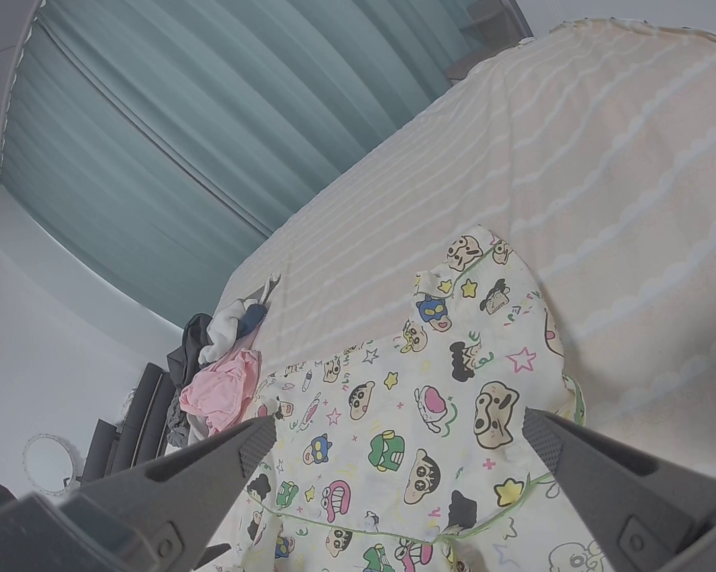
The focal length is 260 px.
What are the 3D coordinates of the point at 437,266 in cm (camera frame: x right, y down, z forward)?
(11.7, -2.9, 38.0)

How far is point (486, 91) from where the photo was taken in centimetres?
48.5

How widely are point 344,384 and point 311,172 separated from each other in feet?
4.324

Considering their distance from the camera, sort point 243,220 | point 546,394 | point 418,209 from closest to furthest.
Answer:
point 546,394
point 418,209
point 243,220

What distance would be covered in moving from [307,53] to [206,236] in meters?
1.295

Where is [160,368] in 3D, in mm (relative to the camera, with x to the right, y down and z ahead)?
(-1850, 751, 2109)

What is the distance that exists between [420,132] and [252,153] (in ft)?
3.243

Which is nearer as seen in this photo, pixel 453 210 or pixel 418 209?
pixel 453 210

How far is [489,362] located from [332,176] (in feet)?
4.662

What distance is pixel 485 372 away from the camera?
202mm

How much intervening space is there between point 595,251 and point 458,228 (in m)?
0.214

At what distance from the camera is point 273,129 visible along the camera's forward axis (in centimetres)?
124.7

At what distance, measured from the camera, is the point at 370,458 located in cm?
27.5

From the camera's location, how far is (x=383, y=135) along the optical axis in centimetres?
126.6

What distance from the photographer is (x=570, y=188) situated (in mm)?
251

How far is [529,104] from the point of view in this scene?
347mm

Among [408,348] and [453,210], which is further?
[453,210]

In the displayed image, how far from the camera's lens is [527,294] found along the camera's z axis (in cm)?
21.3

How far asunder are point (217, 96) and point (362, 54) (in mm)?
752

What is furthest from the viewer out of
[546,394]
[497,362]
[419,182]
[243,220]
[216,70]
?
[243,220]

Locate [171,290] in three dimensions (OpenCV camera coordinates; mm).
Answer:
(-1626, 36, 2072)

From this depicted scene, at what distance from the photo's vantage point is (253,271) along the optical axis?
1.193 metres

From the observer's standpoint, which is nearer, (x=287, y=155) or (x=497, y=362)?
(x=497, y=362)
